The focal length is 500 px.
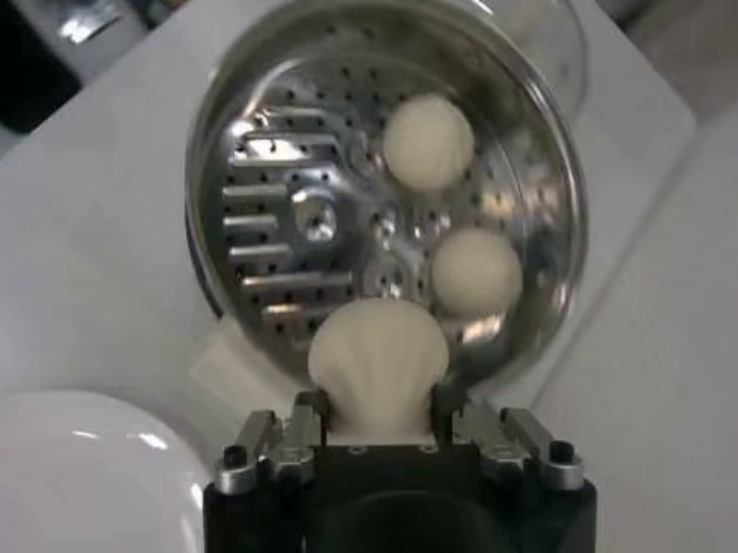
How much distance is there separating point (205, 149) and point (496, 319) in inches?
9.86

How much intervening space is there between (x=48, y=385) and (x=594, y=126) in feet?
2.376

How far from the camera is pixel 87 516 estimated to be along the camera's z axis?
0.432 metres

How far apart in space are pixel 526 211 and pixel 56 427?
0.459 metres

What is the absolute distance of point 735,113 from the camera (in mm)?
732

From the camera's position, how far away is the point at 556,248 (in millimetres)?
406

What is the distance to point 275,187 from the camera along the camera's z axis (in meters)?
0.387

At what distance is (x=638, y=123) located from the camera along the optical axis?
0.720m

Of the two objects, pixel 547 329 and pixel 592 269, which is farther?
pixel 592 269

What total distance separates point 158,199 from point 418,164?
0.276m

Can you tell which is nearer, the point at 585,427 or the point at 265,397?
the point at 265,397

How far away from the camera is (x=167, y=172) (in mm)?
508

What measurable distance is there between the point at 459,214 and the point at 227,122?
0.205 m

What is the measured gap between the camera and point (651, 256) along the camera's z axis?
645 mm

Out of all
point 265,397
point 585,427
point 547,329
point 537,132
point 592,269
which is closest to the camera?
point 265,397

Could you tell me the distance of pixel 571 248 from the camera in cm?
39.6

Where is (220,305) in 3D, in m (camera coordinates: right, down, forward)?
(-0.095, 0.019, 0.314)

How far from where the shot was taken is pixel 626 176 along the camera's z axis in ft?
2.293

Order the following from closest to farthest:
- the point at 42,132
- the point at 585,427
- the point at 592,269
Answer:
the point at 42,132 → the point at 585,427 → the point at 592,269

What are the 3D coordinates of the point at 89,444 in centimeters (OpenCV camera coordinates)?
(-25.4, 15.2, 43.8)

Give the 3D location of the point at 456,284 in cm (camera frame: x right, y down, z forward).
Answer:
(6.7, 0.6, 38.4)

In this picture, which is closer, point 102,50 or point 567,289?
point 567,289

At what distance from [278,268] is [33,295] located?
253 millimetres
